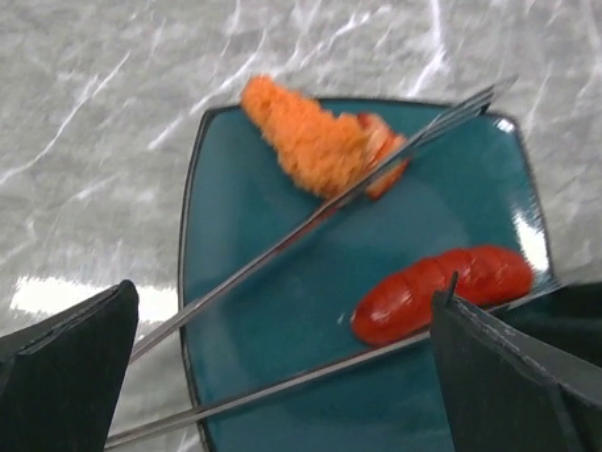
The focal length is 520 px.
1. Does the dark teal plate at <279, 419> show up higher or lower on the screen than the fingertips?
lower
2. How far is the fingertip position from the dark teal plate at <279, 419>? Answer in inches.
4.0 in
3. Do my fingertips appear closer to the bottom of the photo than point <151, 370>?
no
